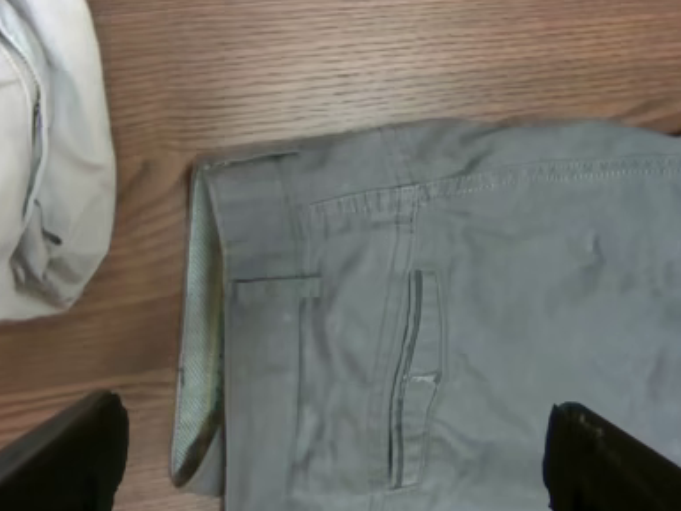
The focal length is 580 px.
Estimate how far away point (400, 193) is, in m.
0.357
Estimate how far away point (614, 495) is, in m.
0.074
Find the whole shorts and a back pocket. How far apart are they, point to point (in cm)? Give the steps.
Whole shorts: at (462, 273), depth ≈ 36.8 cm
Back pocket: at (421, 349), depth ≈ 36.7 cm
Offset in the image plane ≈ 5.5 cm
Depth offset = 36.8 - 36.7 = 0.1 cm
Distance = √(offset in the image plane² + depth offset²) = √(5.5² + 0.1²) = 5.5 cm
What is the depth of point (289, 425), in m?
0.355
